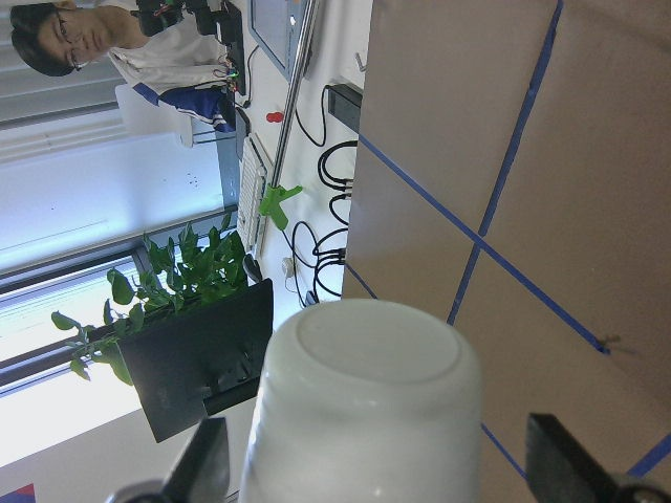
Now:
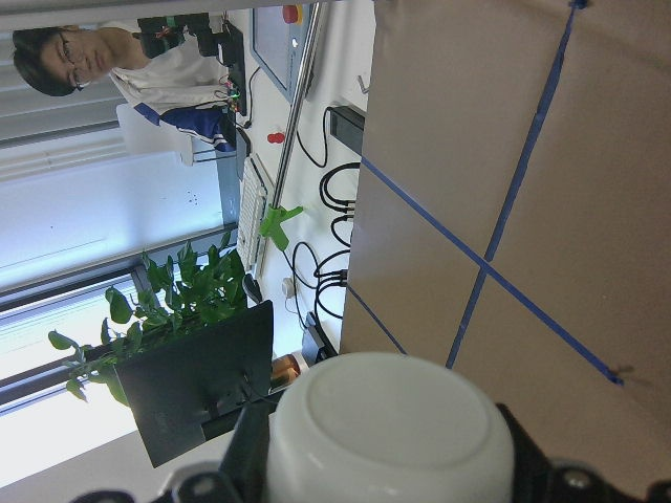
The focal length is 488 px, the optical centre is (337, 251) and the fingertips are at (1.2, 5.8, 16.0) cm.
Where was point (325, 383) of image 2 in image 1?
[314, 322]
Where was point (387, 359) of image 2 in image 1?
[371, 304]
